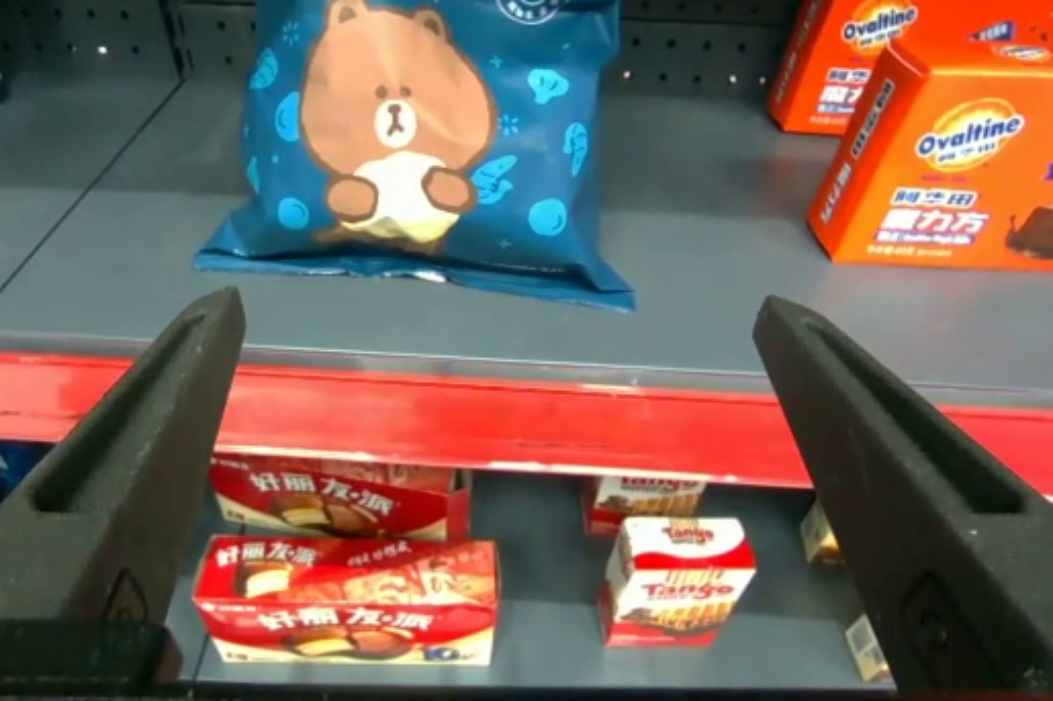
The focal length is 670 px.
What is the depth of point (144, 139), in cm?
39.5
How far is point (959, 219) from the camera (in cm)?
30.1
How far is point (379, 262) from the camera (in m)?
0.300
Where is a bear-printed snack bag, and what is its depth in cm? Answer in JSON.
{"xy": [422, 121], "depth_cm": 25.3}
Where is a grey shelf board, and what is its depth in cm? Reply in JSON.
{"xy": [712, 178], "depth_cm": 37.5}
